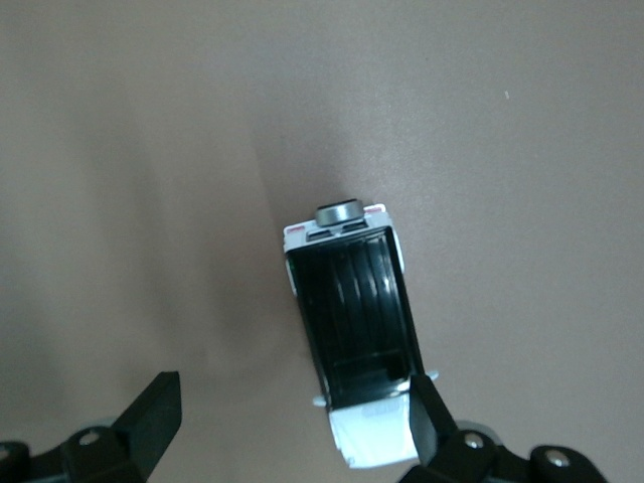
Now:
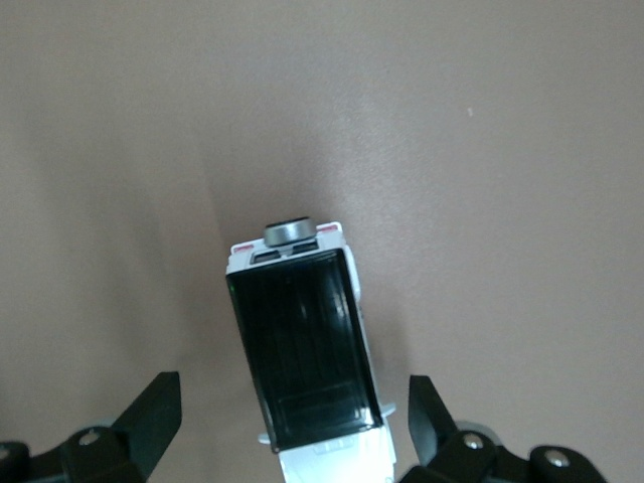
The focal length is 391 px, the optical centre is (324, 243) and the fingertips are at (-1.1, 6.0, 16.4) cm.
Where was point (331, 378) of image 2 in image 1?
[380, 345]
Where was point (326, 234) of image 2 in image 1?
[373, 215]
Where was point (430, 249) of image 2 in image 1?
[467, 227]
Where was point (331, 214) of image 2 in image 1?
[373, 196]
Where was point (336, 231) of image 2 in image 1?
[381, 212]
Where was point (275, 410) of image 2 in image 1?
[330, 372]
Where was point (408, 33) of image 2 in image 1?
[446, 21]
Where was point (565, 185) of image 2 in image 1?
[600, 163]
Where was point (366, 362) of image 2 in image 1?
[413, 332]
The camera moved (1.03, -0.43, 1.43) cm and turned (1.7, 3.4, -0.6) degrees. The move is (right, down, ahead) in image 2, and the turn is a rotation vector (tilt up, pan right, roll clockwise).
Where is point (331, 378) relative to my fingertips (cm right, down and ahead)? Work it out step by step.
Match in image 1: (380, 345)
Lens distortion: small
Corrected for the turn = (380, 345) rotated by (-1.7, -3.4, 0.6) degrees = (356, 357)
Shift in x = 356 - 331 = 25 px
Pixels from centre = 356 - 324 = 32 px
Depth = (focal length × move right - pixels from centre × move ahead) / shift = (391 × 1.03 - 32 × 1.43) / 25 = (402.73 - 45.76) / 25 = 356.97 / 25 = 14.3 cm
Right of the camera = (x - centre x) × depth / focal length = (331 - 324) × 14.3 / 391 = 0.3 cm
Down from the camera = (y - centre y) × depth / focal length = (378 - 243) × 14.3 / 391 = 4.9 cm
Offset = (right, down, depth) - fingertips = (0.3, 4.9, 14.3) - (-1.1, 6.0, 16.4) = (1.4, -1.1, -2.1) cm
If I closed now, would that point be between the fingertips? maybe
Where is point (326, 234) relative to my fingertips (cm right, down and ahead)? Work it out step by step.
Match in image 1: (373, 215)
Lens distortion: small
Corrected for the turn = (373, 215) rotated by (-1.7, -3.4, 0.6) degrees = (350, 227)
Shift in x = 350 - 326 = 24 px
Pixels from centre = 350 - 324 = 26 px
Depth = (focal length × move right - pixels from centre × move ahead) / shift = (391 × 1.03 - 26 × 1.43) / 24 = (402.73 - 37.18) / 24 = 365.55 / 24 = 15.2 cm
Right of the camera = (x - centre x) × depth / focal length = (326 - 324) × 15.2 / 391 = 0.1 cm
Down from the camera = (y - centre y) × depth / focal length = (234 - 243) × 15.2 / 391 = -0.3 cm
Offset = (right, down, depth) - fingertips = (0.1, -0.3, 15.2) - (-1.1, 6.0, 16.4) = (1.2, -6.3, -1.2) cm
If I closed now, would that point be between the fingertips? no
